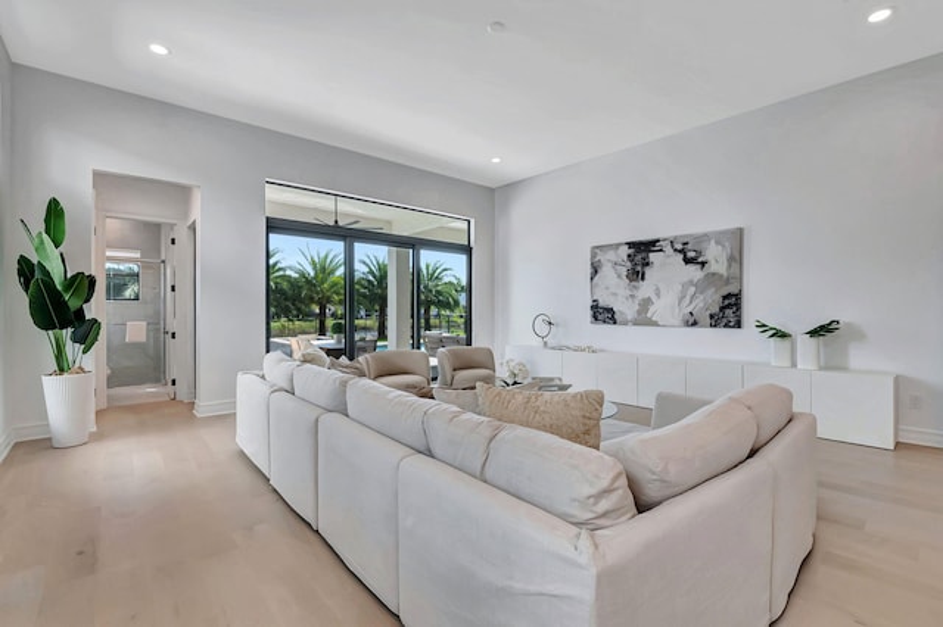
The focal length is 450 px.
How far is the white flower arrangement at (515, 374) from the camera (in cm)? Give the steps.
Opposite edges: (501, 378), (530, 378)
True size ≈ 25.5 cm
Size in pixels = 530 - 501 = 29 px
Distance = focal length * true size / size in pixels = 450 * 25.5 / 29 = 395.7 cm
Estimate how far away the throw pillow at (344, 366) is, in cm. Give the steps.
Opposite edges: (327, 365), (366, 375)
True size ≈ 35.9 cm
Size in pixels = sqrt((366 - 327)^2 + (375 - 365)^2) = 40 px
Distance = focal length * true size / size in pixels = 450 * 35.9 / 40 = 403.9 cm
